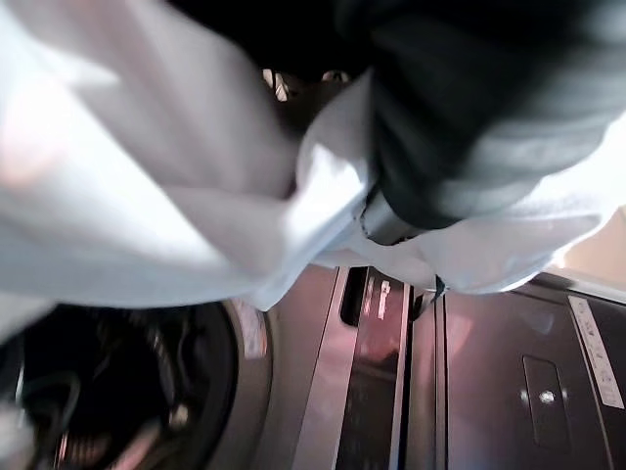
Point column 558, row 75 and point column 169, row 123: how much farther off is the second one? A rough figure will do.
0.03 meters

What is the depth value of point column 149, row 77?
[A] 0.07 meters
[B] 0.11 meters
[A]

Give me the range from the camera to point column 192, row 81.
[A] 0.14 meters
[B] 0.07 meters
[B]

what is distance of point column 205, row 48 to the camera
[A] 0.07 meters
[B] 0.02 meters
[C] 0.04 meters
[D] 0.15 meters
[A]

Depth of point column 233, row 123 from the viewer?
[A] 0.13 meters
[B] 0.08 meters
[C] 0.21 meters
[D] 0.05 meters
[B]

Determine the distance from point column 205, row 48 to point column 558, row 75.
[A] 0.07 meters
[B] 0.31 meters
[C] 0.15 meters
[A]

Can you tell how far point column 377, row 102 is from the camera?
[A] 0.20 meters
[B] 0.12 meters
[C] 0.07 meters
[C]

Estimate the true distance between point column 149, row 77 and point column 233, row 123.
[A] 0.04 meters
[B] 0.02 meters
[B]

